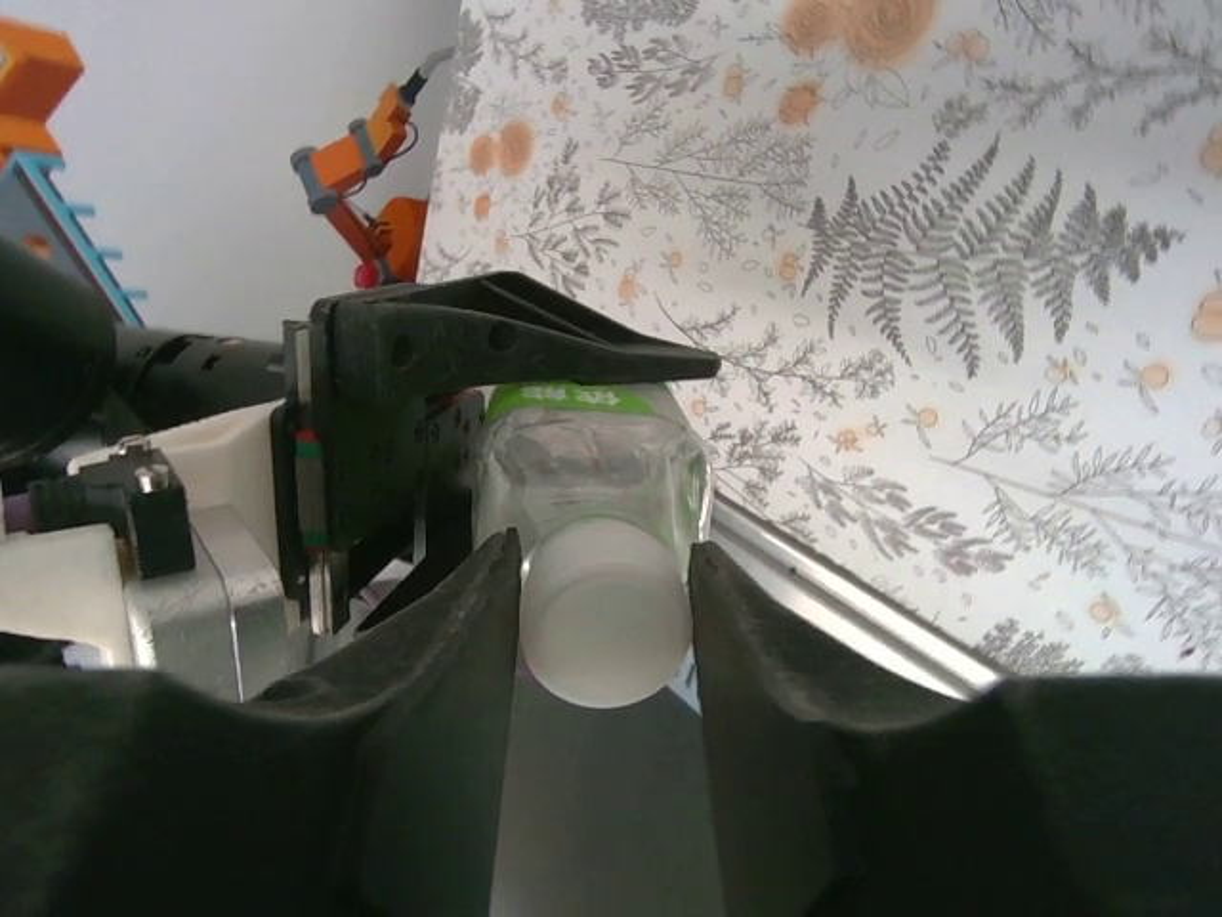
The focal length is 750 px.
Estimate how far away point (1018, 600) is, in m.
0.327
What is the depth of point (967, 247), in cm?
33.1
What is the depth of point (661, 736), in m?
0.488
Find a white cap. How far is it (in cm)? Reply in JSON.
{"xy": [604, 593], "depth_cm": 13.6}
